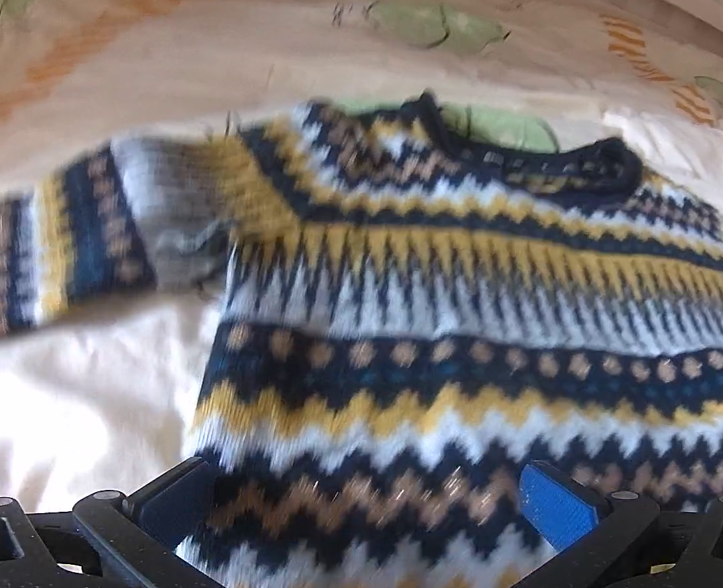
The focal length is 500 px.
> Determine whether the spot at pixel x=671, y=219 is positioned farther from the camera than the spot at pixel x=177, y=399. Answer yes or no.
yes
> Determine whether the spot at pixel x=382, y=385 is positioned farther from the camera than the spot at pixel x=645, y=2. Answer yes or no.
no
> Determine whether the spot at pixel x=122, y=215 is positioned farther from the camera than the spot at pixel x=325, y=73. Answer yes or no.
no
> what is distance between the spot at pixel x=177, y=399 and the spot at pixel x=671, y=219
Answer in cm. Just the number.
33.8
